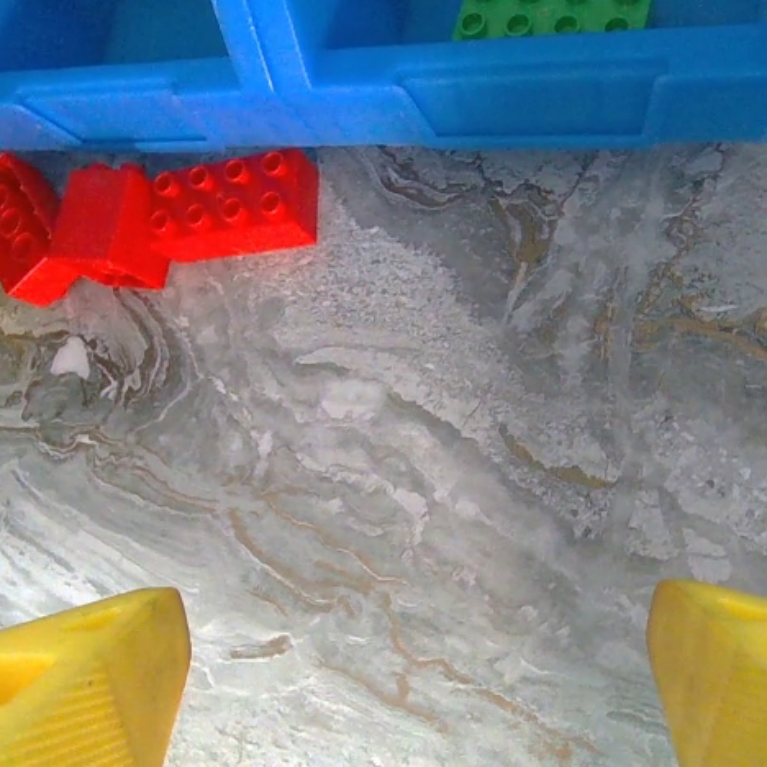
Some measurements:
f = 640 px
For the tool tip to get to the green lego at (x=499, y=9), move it 1.2 inches right, 3.6 inches up and 7.1 inches forward.
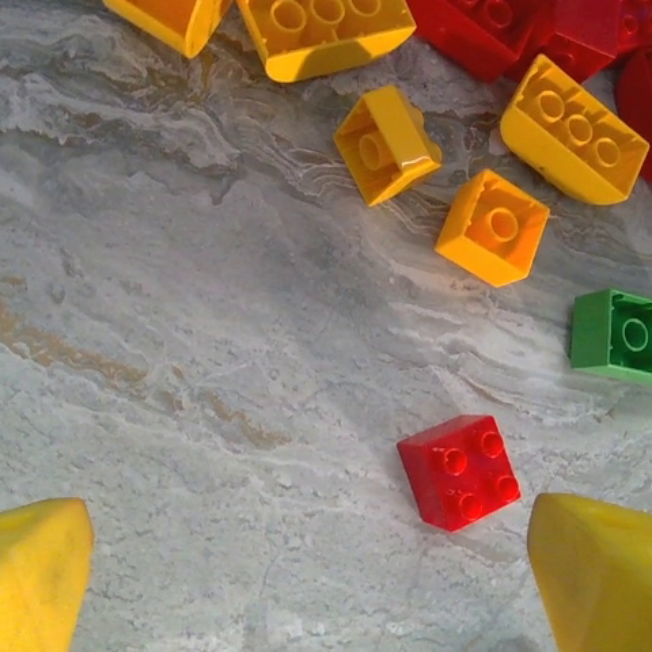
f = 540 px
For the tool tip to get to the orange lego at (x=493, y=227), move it 2.8 inches right, 0.7 inches up and 5.3 inches forward.
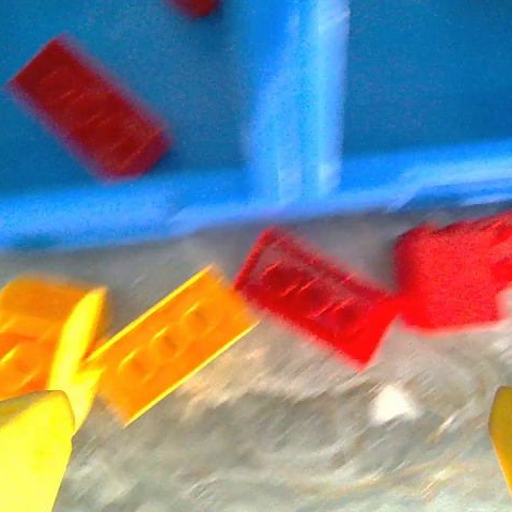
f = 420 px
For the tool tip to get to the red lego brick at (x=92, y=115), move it 3.1 inches left, 1.9 inches up and 4.5 inches forward.
